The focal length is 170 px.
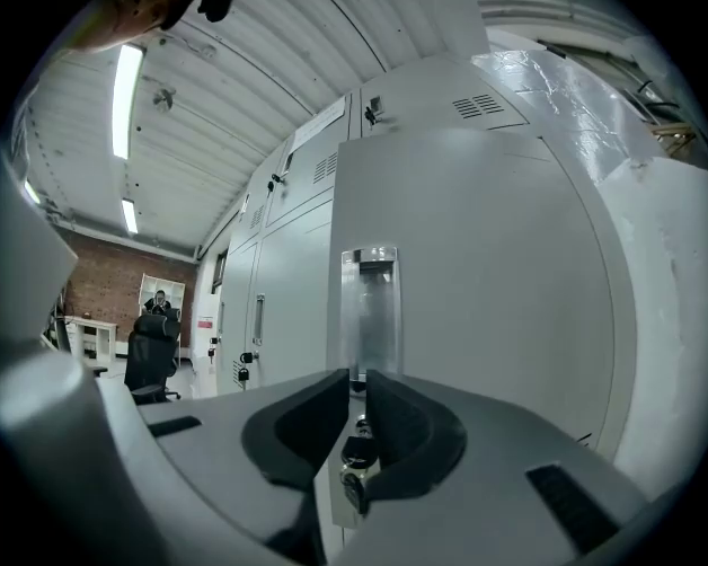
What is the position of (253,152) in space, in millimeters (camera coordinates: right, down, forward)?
(-1142, -1470, 1490)

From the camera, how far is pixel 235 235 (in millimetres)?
575

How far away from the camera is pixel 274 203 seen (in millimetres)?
410

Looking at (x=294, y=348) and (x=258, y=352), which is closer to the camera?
(x=294, y=348)

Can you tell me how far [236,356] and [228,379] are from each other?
11.1 centimetres

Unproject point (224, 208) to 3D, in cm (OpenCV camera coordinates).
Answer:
(-215.5, -125.3, 232.8)

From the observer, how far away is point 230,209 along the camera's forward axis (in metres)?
2.15

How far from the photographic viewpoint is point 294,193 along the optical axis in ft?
1.17

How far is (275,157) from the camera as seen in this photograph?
20.96 inches

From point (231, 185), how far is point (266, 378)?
272.4cm

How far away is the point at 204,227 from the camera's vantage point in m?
2.73

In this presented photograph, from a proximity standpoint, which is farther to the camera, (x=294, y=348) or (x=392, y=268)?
(x=294, y=348)

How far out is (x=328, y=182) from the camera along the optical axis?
29.1cm

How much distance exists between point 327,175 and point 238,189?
261.9 cm

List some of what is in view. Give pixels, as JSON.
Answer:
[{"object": "handle", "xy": [369, 306]}, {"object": "keyed lock", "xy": [353, 457]}]

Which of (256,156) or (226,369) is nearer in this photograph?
(226,369)

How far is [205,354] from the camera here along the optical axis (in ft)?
3.74

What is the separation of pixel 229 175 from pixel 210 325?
1881mm
